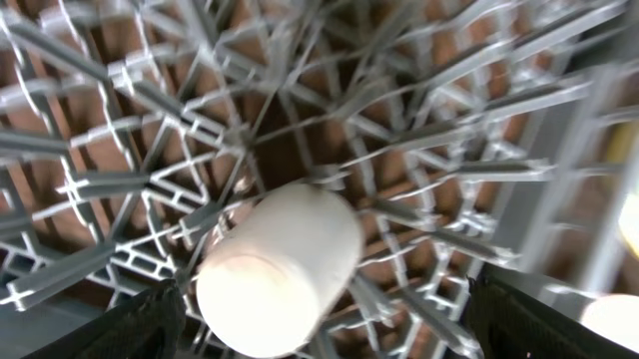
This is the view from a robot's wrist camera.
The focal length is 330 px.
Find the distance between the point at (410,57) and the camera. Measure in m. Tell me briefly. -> 0.253 meters from the camera.
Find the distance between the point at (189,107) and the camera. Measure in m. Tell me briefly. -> 0.222 meters from the camera.
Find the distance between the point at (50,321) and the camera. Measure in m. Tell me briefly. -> 0.198 meters from the camera.
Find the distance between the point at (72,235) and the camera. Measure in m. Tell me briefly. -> 0.222 meters from the camera.
